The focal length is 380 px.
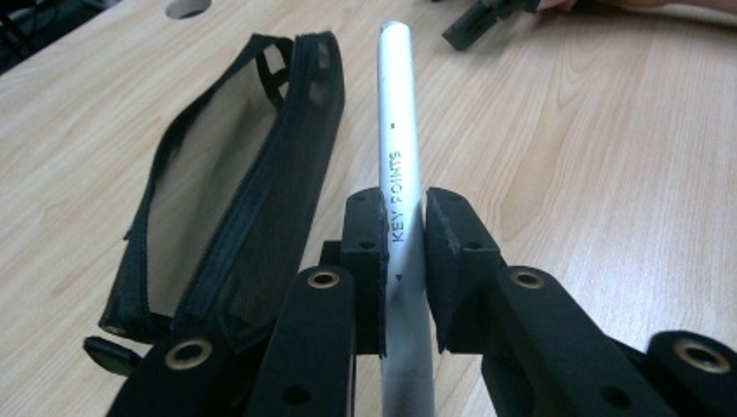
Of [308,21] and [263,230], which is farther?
[308,21]

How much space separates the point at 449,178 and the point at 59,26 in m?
2.02

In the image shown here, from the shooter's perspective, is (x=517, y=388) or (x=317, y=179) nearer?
(x=517, y=388)

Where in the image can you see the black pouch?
(235,174)

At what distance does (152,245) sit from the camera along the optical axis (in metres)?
0.17

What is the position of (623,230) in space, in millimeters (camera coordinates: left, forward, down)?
(-152, 224, 13)

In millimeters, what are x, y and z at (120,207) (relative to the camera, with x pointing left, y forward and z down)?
(172, 261, -1)

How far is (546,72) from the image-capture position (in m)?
0.31

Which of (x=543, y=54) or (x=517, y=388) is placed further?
(x=543, y=54)

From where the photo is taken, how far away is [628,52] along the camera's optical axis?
31.3 cm

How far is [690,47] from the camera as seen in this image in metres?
0.31

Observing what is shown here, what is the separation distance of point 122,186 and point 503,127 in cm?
28.0

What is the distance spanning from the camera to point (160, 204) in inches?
6.98

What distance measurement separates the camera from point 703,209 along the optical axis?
228mm

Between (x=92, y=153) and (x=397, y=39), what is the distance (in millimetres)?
273

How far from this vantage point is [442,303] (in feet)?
0.28

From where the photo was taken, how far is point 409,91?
0.13 m

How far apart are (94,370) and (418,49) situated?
0.33 metres

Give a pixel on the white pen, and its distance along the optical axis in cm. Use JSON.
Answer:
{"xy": [400, 174], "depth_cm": 10.8}
